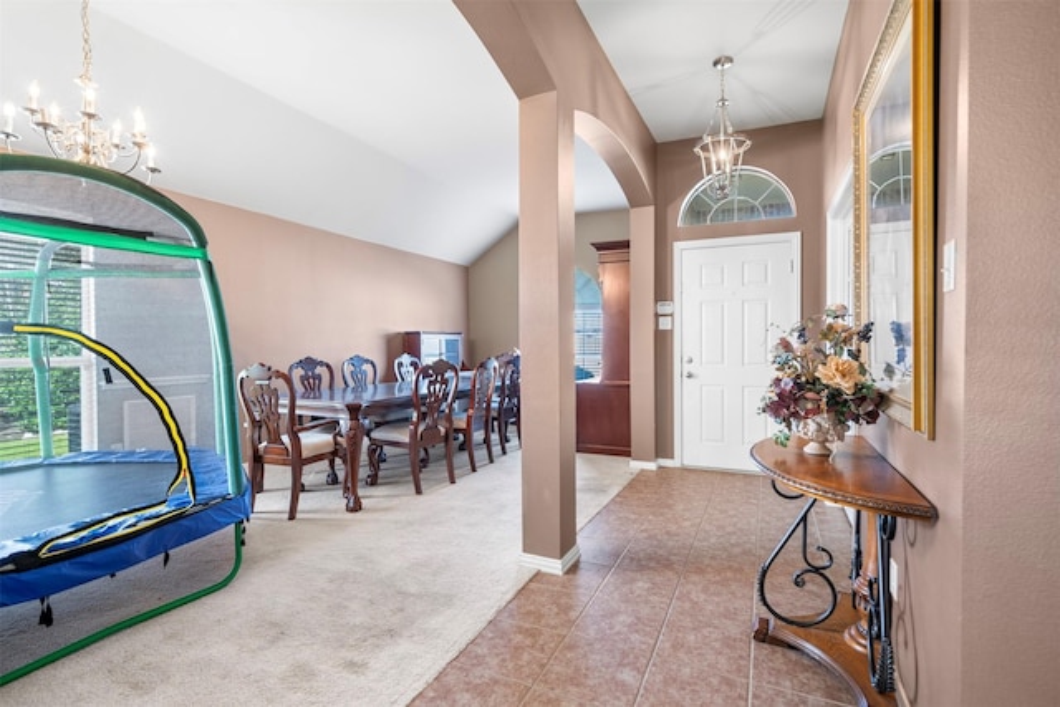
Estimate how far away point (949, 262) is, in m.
1.210
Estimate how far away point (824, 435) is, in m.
1.879
